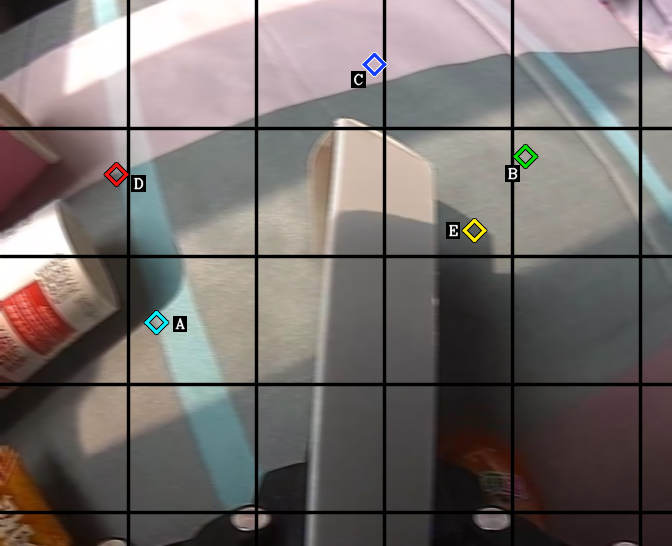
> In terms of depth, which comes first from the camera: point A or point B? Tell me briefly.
Should be point A.
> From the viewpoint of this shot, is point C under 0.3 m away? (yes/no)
Yes.
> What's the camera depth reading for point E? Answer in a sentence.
It's roughly 0.159 m from the lens.
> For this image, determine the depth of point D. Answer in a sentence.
I'd estimate 0.171 m.
